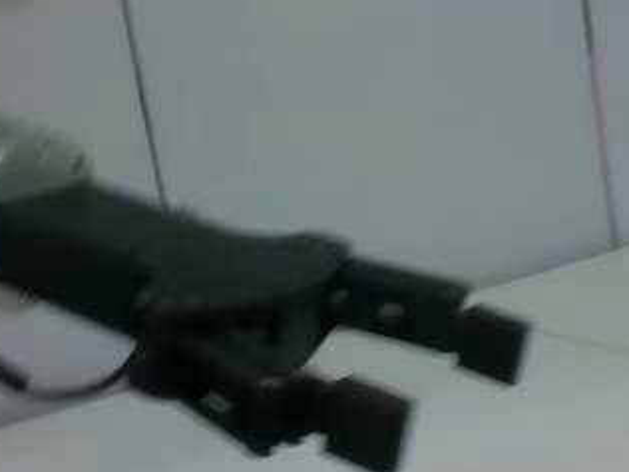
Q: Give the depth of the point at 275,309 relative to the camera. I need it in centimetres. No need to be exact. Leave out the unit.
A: 36
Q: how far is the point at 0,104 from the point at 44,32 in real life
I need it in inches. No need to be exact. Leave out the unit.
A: 2
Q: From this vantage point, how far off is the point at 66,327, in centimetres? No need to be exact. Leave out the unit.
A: 85
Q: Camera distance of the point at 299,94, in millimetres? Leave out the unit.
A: 905
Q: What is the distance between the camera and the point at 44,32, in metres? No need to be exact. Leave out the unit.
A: 0.81
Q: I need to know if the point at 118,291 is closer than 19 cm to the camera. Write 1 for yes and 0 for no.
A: 0
